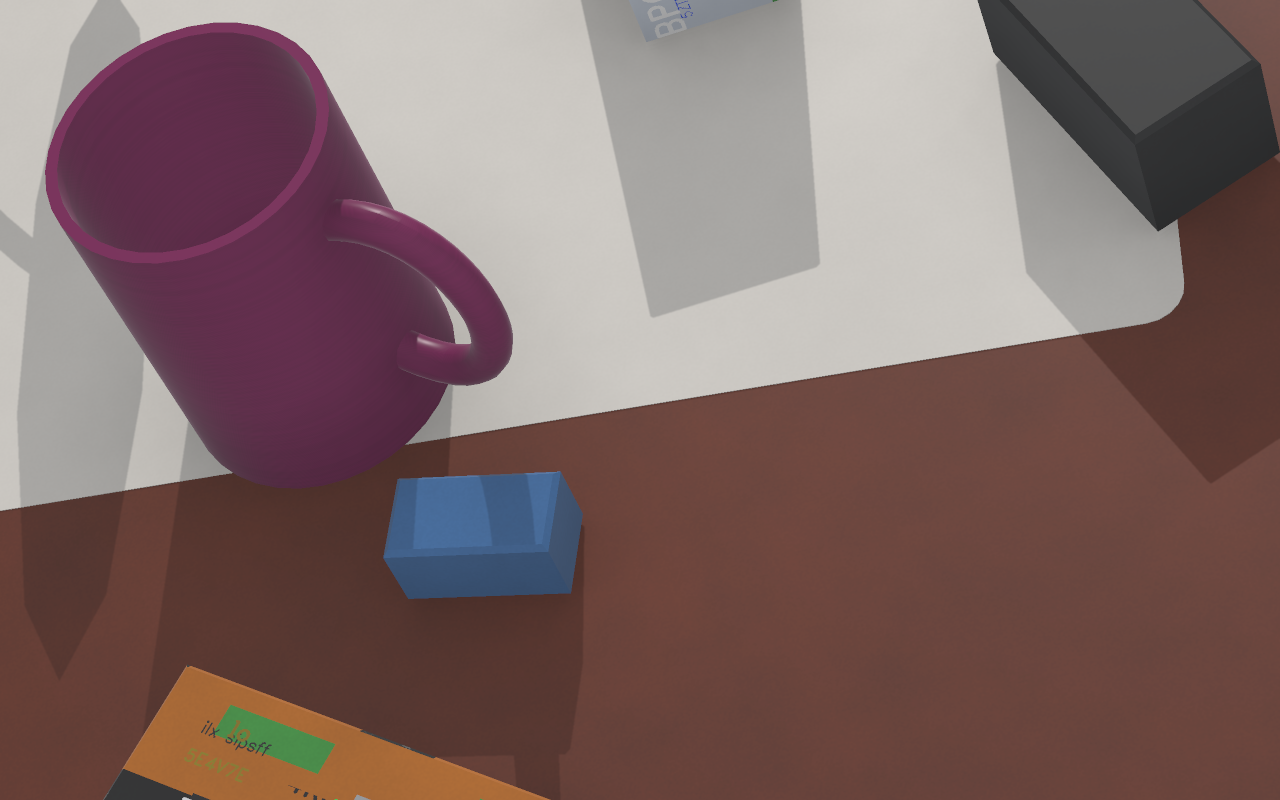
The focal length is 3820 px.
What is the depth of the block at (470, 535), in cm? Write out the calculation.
Real size: about 4.5 cm
Edge pixels: (387, 538), (579, 532)
Size in pixels = sqrt((579 - 387)^2 + (538 - 532)^2) = 192 px
Distance from the camera = focal length * real size / size in pixels = 3820 * 4.5 / 192 = 89.5 cm
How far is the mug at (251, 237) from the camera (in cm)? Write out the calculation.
Real size: about 11.8 cm
Edge pixels: (117, 58), (406, 442)
Size in pixels = sqrt((406 - 117)^2 + (442 - 58)^2) = 481 px
Distance from the camera = focal length * real size / size in pixels = 3820 * 11.8 / 481 = 93.7 cm
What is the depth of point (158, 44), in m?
0.906
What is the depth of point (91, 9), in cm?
105.7
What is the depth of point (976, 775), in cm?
84.8
